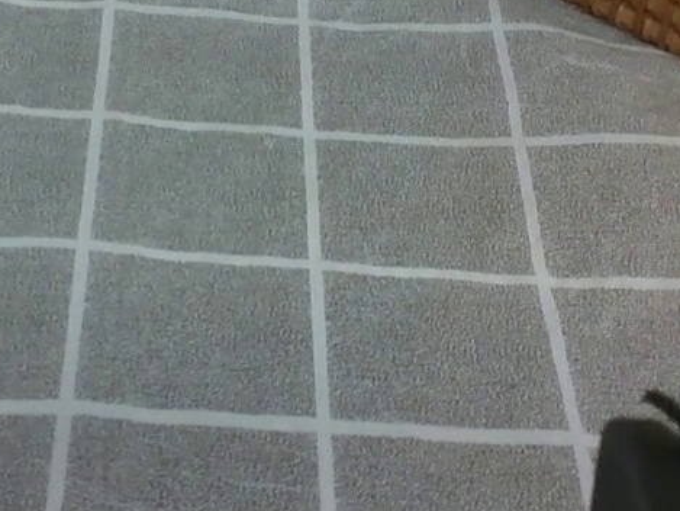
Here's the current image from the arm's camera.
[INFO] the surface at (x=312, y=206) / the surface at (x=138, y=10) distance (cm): 7.3
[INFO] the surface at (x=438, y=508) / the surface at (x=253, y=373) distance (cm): 4.1
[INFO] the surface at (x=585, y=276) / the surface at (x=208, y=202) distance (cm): 7.9
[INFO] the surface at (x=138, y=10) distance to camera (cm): 30.8
